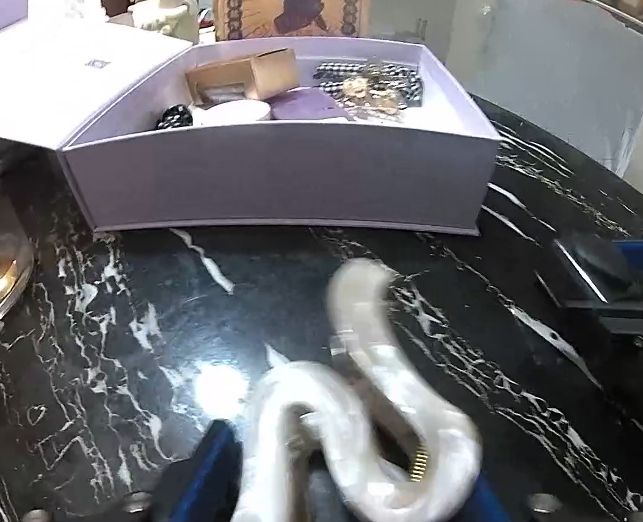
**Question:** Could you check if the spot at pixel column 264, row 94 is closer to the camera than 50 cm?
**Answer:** yes

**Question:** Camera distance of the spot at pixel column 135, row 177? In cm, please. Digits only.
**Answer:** 17.3

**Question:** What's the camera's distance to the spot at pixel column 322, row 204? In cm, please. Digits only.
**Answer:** 18.2

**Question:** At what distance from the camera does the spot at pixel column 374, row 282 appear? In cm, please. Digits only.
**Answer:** 12.1

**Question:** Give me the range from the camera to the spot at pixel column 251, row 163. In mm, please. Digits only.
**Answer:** 166

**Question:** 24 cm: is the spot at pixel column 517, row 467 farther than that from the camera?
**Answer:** no

